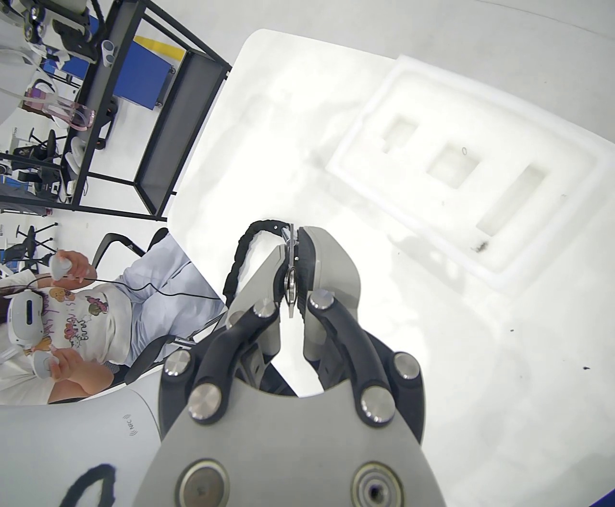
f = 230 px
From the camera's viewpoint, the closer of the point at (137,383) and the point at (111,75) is the point at (137,383).
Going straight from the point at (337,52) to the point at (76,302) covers 106.9 centimetres.
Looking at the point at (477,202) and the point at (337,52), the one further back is the point at (337,52).
